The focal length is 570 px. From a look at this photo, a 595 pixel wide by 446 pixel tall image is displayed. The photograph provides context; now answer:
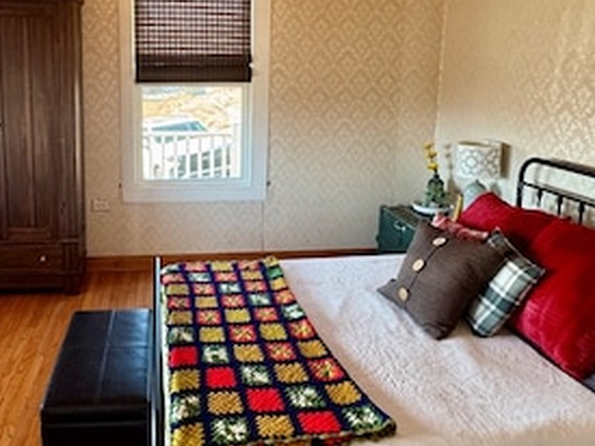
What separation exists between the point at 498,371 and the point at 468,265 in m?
0.45

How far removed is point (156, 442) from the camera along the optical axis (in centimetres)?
174

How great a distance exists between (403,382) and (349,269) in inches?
38.4

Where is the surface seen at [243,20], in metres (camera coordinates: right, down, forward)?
(-0.41, -1.47, 3.95)

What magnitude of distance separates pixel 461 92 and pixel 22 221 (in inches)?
122

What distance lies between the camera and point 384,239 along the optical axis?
168 inches

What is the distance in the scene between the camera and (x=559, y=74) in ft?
10.3

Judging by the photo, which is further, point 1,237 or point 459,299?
point 1,237

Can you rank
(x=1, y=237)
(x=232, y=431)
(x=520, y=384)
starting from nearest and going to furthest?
(x=232, y=431) < (x=520, y=384) < (x=1, y=237)

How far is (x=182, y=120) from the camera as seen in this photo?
13.4ft

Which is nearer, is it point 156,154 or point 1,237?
point 1,237

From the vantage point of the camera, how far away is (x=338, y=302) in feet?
8.51

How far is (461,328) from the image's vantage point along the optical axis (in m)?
2.46

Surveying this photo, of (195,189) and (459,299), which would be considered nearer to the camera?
(459,299)

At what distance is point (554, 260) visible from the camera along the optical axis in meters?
2.42

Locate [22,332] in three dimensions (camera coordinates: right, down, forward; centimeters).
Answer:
(-160, 62, 318)

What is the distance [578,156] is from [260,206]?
7.02ft

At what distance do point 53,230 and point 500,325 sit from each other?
8.60 feet

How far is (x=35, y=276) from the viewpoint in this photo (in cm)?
360

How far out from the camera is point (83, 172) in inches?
144

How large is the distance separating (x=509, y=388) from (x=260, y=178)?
2610 mm

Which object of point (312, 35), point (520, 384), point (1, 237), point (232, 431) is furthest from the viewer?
point (312, 35)

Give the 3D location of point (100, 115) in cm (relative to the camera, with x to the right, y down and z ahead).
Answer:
(-143, -78, 387)
